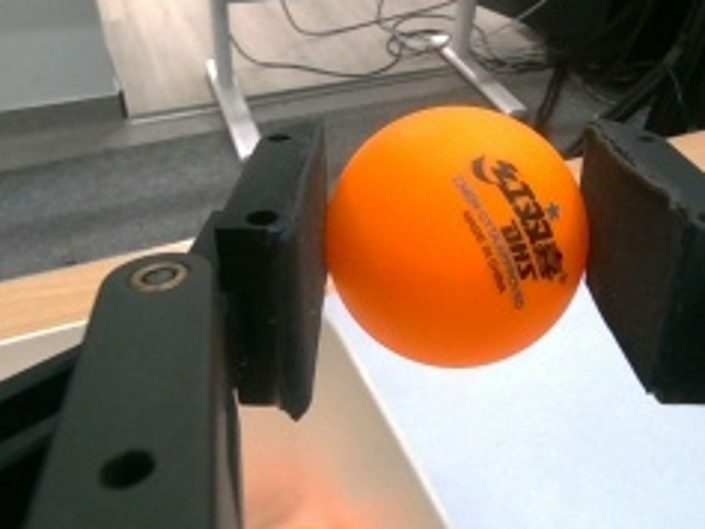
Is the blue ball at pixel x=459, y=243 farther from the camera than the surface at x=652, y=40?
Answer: Not in frame.
